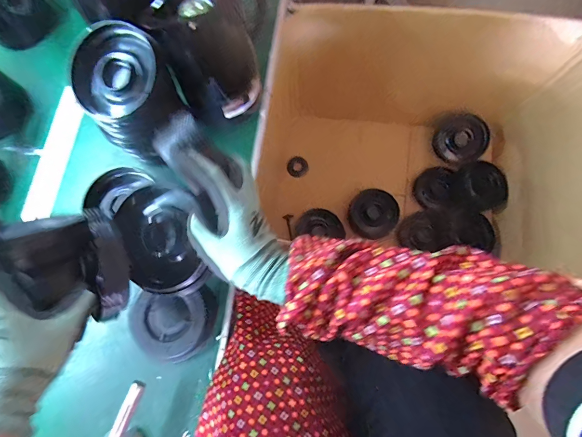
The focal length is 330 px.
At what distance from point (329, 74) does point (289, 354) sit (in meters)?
0.705

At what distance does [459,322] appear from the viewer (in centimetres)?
26.3

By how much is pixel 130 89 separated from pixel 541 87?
843 mm

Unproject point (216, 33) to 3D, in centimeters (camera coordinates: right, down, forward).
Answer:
(-10.0, -24.7, 43.2)

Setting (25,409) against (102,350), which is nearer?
(25,409)

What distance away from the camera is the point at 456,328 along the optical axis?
264mm

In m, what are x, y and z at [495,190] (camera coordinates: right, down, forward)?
(0.528, -0.072, 0.895)

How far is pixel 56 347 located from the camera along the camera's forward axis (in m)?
0.244

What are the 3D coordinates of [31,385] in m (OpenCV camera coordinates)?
(-0.189, 0.121, 0.225)

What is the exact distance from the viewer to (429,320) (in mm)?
278

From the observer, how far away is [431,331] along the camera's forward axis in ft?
0.909

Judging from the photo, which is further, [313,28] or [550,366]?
[313,28]

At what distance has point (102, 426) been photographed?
450 millimetres

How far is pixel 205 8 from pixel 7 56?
524 millimetres

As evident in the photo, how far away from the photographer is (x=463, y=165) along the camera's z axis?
2.939 feet

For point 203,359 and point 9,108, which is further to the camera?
point 9,108

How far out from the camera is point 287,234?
3.041ft

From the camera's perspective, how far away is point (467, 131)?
0.887 metres

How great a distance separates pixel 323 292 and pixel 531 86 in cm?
78.8

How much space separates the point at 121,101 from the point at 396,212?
70.0cm

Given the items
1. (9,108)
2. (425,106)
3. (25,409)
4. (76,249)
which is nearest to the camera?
(25,409)

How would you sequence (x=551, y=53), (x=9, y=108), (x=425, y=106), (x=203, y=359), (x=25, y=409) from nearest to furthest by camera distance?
(x=25, y=409) < (x=203, y=359) < (x=9, y=108) < (x=551, y=53) < (x=425, y=106)

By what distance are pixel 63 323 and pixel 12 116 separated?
0.509 m
